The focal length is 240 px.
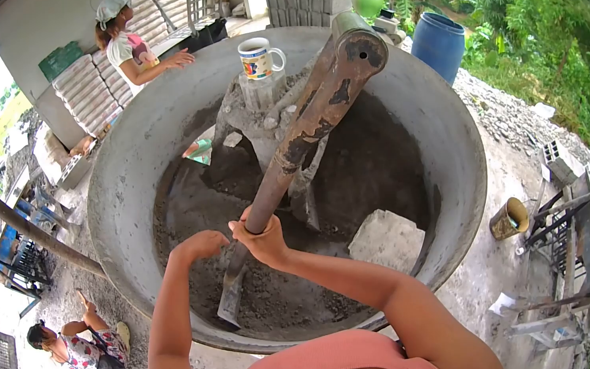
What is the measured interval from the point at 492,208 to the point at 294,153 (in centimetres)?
206.5

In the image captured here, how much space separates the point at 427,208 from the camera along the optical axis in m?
0.971

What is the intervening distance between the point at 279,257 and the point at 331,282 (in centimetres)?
10.2

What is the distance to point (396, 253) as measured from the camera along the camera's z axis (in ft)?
4.611

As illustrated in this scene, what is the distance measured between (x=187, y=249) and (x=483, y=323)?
5.834 feet

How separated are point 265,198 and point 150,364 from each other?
345 mm

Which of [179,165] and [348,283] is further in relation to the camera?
[179,165]

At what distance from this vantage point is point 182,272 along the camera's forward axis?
40.1 centimetres

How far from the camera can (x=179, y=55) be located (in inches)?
36.72

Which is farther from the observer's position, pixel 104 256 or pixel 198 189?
pixel 198 189

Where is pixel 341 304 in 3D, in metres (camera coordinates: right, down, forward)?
(0.173, 0.433, 0.800)

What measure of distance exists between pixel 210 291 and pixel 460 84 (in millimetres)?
3410

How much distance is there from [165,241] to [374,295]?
3.210 feet

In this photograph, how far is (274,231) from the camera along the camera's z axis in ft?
1.340

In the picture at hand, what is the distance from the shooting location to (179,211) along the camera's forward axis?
107.1cm

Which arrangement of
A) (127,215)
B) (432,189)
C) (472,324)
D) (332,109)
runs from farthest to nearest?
(472,324) > (432,189) > (127,215) > (332,109)

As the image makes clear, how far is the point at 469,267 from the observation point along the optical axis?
128.4 centimetres

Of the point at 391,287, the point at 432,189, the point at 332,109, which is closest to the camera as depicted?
the point at 332,109

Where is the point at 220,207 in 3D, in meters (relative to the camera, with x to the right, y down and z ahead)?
(-0.331, 0.099, 1.047)

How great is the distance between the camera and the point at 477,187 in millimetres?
520

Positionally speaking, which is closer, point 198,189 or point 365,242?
point 198,189

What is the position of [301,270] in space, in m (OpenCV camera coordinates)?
(0.012, 0.149, 0.404)

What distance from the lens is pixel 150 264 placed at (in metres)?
0.782
